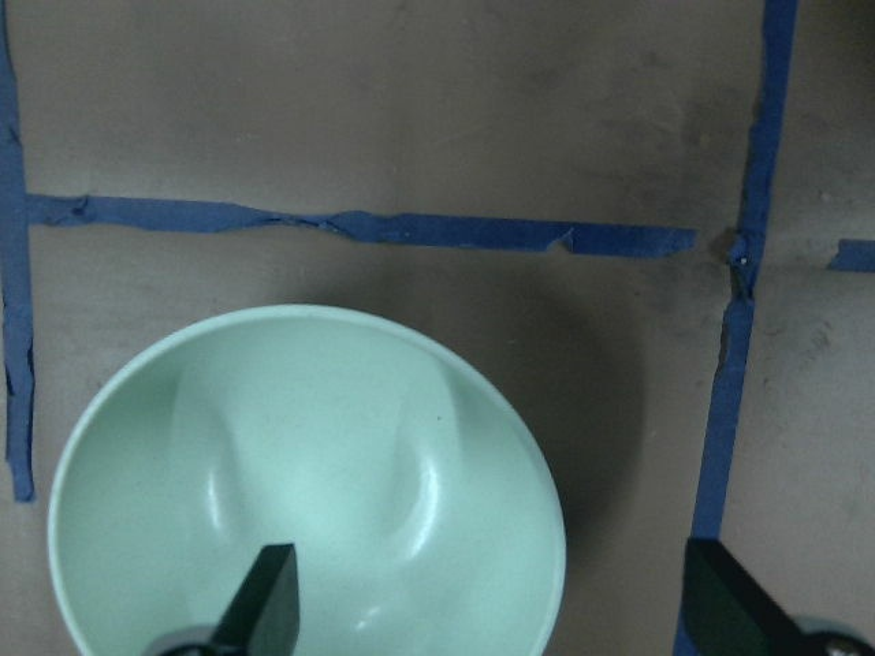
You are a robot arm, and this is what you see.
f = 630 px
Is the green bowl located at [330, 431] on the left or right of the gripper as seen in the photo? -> left
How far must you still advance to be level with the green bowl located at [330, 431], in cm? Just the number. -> 5.4
